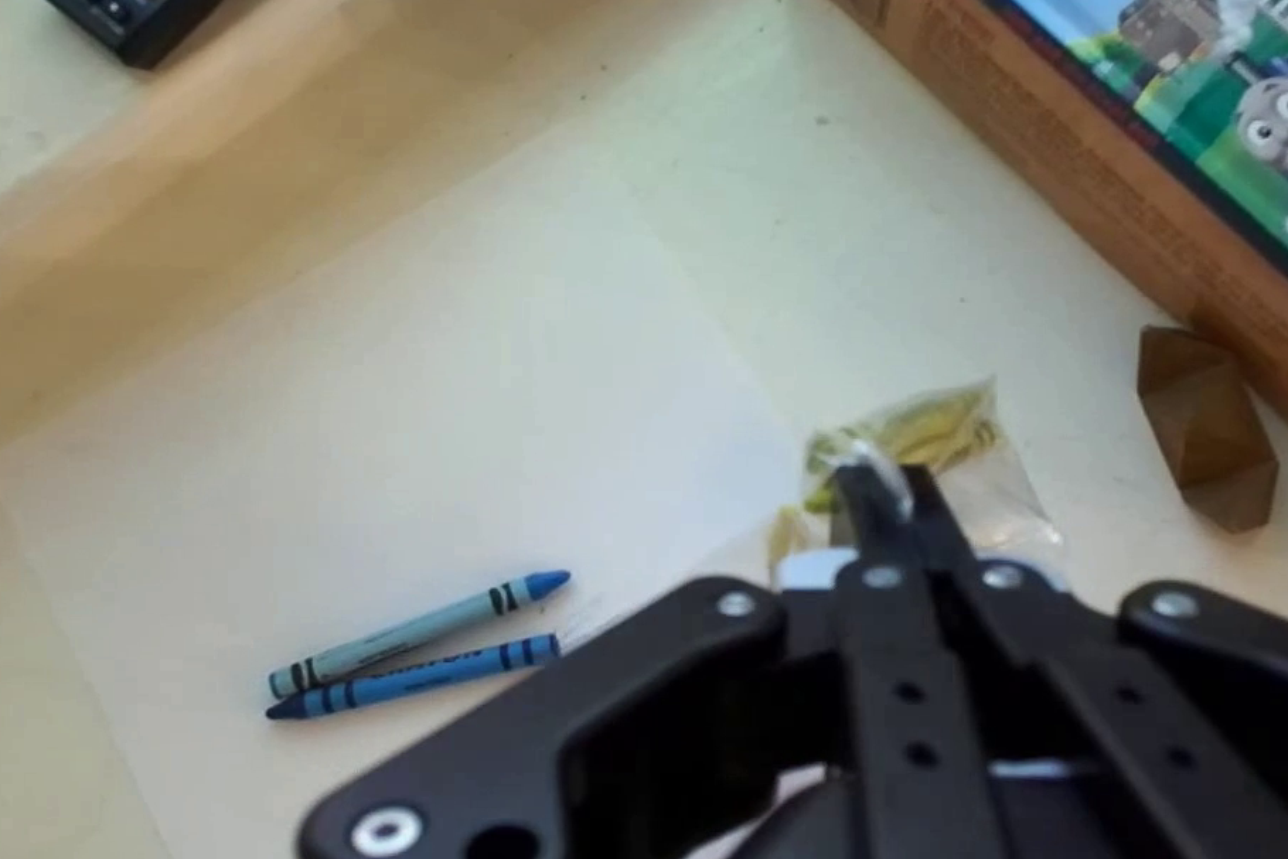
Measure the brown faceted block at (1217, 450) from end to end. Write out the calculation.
Physical size ≈ 6.2 cm
Endpoints: (1164, 328), (1251, 528)
Apparent size = √((1251 − 1164)² + (528 − 328)²) = 218 px
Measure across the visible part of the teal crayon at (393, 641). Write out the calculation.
Physical size ≈ 9.1 cm
Endpoints: (269, 688), (569, 575)
Apparent size = √((569 − 269)² + (688 − 575)²) = 321 px
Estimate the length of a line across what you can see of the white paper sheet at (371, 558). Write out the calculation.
Physical size ≈ 21.6 cm
Endpoints: (106, 713), (730, 351)
Apparent size = √((730 − 106)² + (713 − 351)²) = 721 px
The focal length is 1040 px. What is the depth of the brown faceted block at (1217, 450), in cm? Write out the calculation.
Depth = focal length × physical size ÷ apparent size = 1040 × 6.2 ÷ 218 = 29.6 cm
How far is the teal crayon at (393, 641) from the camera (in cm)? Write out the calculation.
Depth = focal length × physical size ÷ apparent size = 1040 × 9.1 ÷ 321 = 29.5 cm
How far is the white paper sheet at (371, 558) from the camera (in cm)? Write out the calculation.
Depth = focal length × physical size ÷ apparent size = 1040 × 21.6 ÷ 721 = 31.2 cm
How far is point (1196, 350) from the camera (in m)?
0.301
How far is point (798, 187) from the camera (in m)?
0.340
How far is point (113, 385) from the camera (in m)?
0.331
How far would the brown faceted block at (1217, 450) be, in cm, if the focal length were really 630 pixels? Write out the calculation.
Depth = focal length × physical size ÷ apparent size = 630 × 6.2 ÷ 218 = 17.9 cm
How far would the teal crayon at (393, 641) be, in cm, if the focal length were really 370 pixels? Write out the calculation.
Depth = focal length × physical size ÷ apparent size = 370 × 9.1 ÷ 321 = 10.5 cm
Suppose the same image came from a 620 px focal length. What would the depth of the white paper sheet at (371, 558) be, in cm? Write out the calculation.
Depth = focal length × physical size ÷ apparent size = 620 × 21.6 ÷ 721 = 18.6 cm
